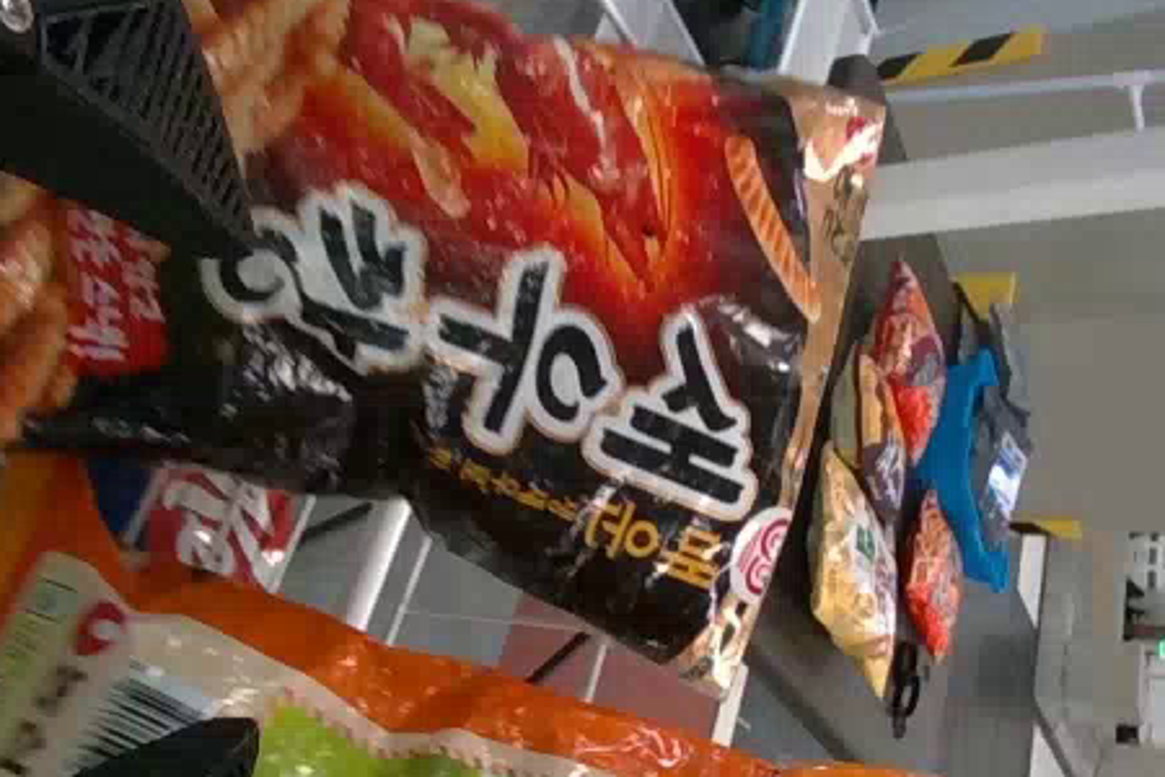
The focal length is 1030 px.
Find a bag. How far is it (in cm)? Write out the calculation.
Pixel: (537, 301)
Opposite edges: (325, 491), (480, 5)
Size in the image = √((480 - 325)² + (491 - 5)²) = 510 px
True size ≈ 12.0 cm
Depth = focal length · true size / size in the image = 1030 · 12.0 / 510 = 24.2 cm
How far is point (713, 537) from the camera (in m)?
0.252
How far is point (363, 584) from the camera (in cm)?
31.0
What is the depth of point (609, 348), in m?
0.237
